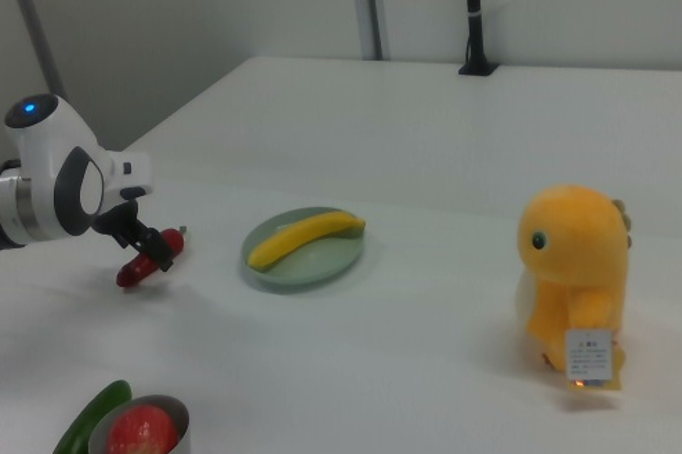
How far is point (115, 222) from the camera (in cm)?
118.5
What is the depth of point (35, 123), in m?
1.014
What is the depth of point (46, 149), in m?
1.015
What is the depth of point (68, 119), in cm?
104.4
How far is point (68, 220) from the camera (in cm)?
101.5
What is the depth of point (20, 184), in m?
1.010
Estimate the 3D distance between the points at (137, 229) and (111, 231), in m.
0.040
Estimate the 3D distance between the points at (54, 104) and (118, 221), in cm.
21.1
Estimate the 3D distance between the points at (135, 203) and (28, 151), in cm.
22.1
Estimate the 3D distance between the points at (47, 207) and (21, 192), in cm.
3.8
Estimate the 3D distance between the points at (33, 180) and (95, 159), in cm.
11.1
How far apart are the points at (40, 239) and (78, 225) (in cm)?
5.1
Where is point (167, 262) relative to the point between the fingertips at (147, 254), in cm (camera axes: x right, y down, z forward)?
4.2, 1.2, -4.1
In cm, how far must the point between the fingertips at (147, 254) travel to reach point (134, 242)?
8.3
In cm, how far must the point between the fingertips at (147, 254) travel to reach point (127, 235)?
9.2
